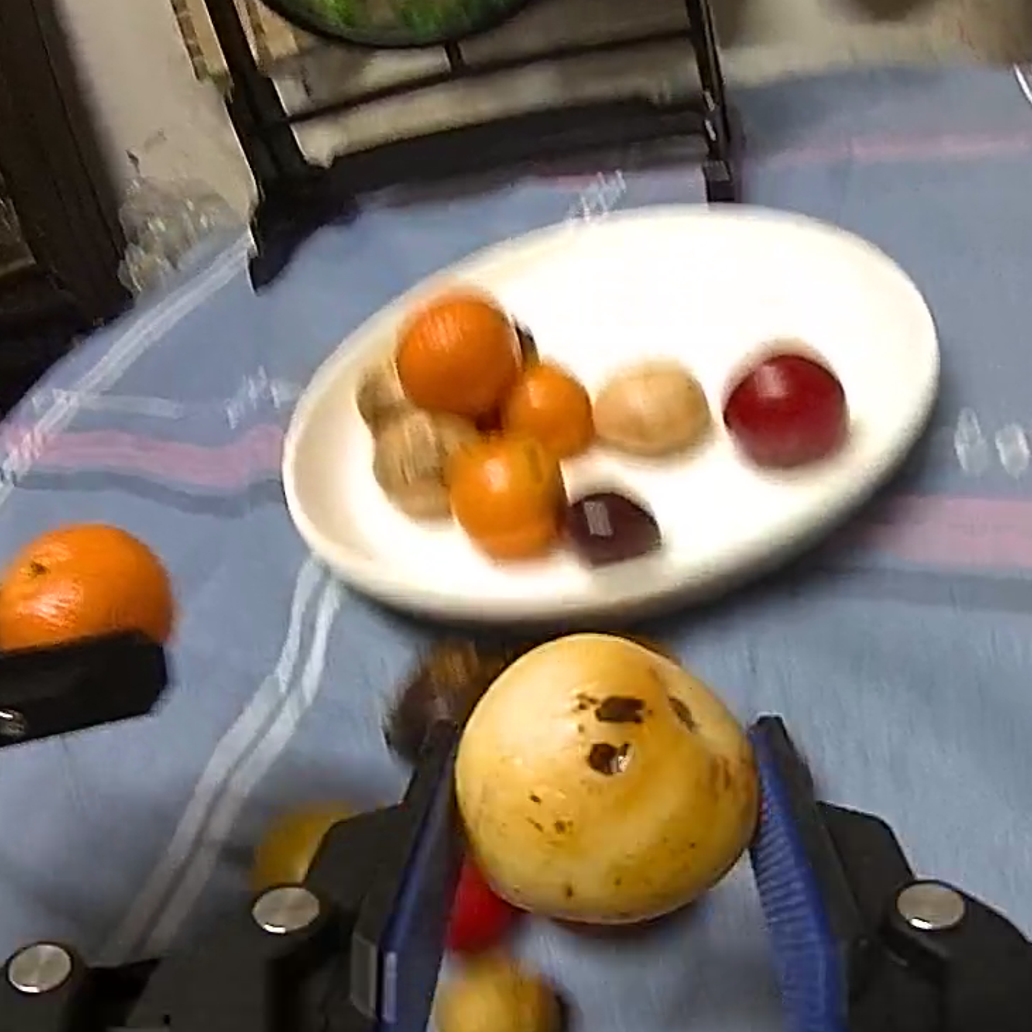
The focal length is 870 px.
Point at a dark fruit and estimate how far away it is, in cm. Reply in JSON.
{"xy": [784, 403], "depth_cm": 27.4}
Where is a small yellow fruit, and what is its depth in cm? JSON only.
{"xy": [494, 1008], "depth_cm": 16.3}
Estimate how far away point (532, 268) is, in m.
0.417
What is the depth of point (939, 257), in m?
0.382
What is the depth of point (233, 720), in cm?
27.2
